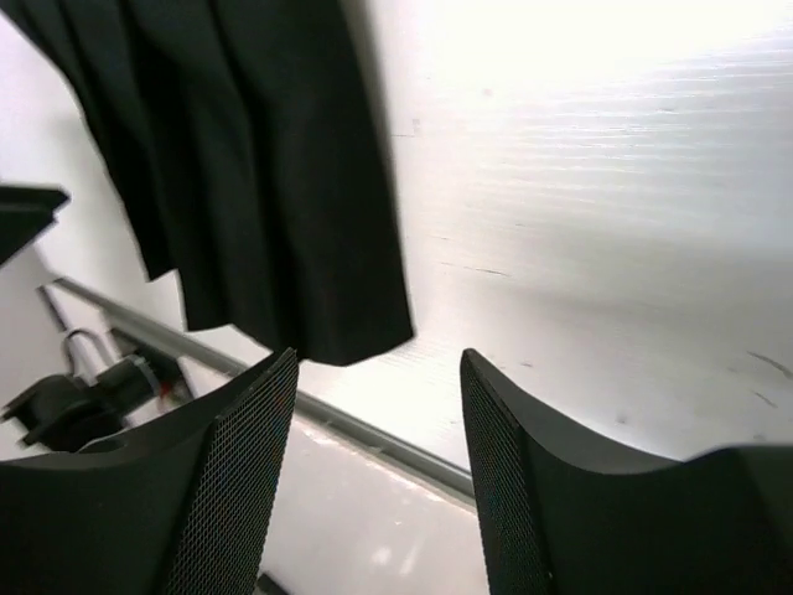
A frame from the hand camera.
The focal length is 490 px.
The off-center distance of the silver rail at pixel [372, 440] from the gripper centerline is 0.014 metres left.
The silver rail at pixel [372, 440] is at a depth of 0.387 metres.
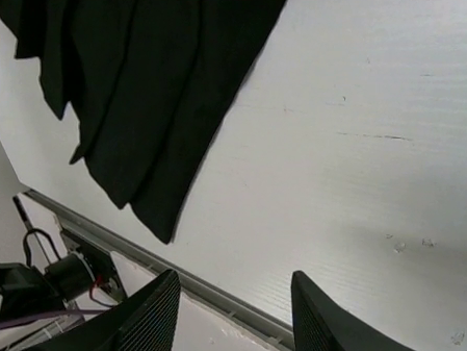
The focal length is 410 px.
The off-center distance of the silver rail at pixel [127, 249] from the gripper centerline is 0.146 metres left.
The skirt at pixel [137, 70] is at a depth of 0.276 metres.
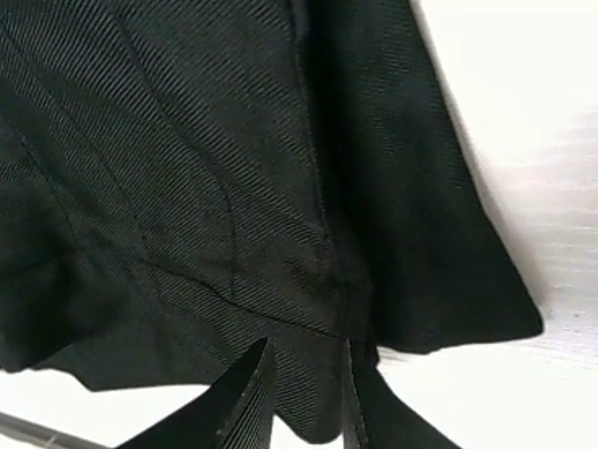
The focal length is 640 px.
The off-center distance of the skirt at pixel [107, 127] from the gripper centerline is 0.057 metres left.
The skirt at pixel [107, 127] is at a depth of 0.177 metres.
